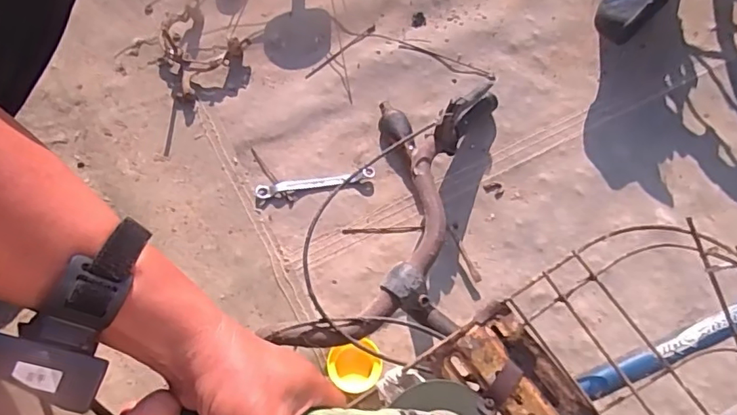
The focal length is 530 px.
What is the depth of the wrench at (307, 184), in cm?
63.2
